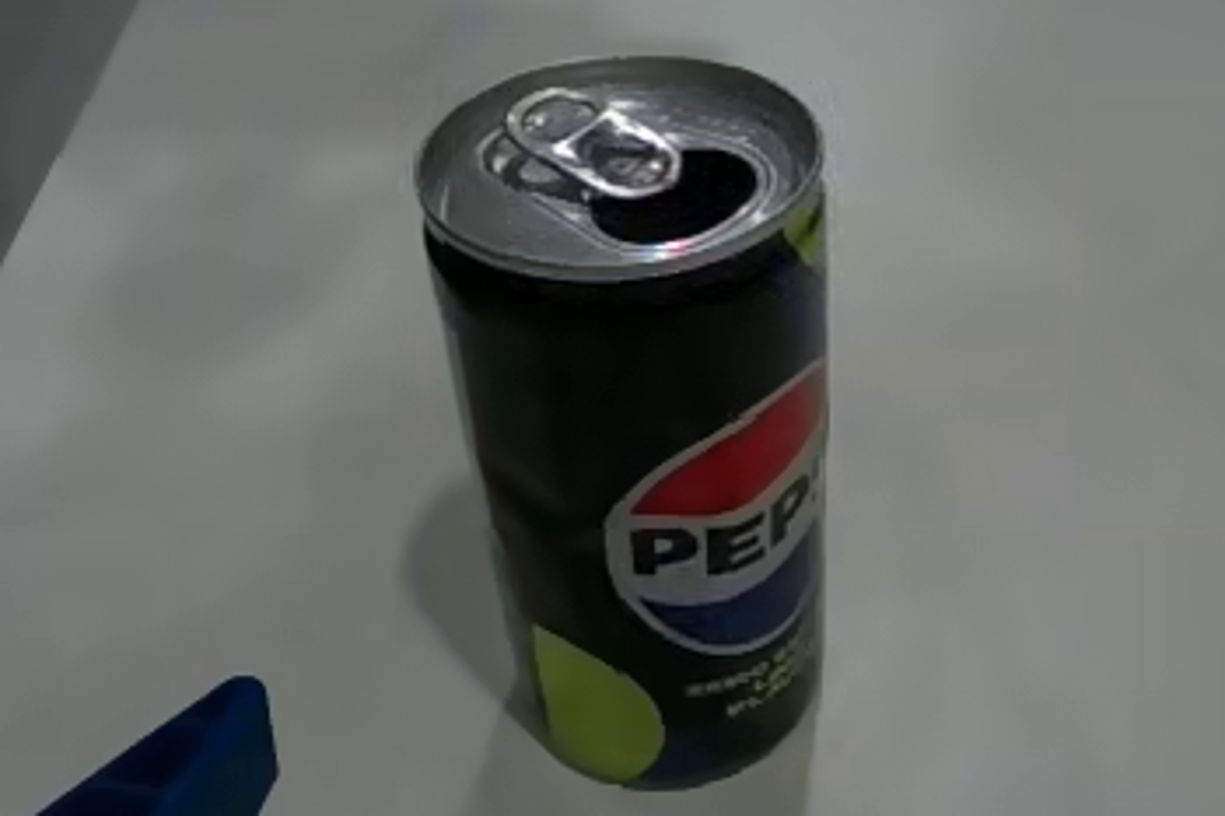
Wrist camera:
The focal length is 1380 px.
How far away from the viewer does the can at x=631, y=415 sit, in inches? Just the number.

6.5

